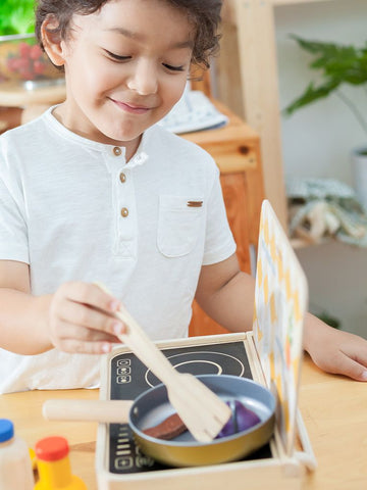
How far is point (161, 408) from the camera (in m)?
0.71
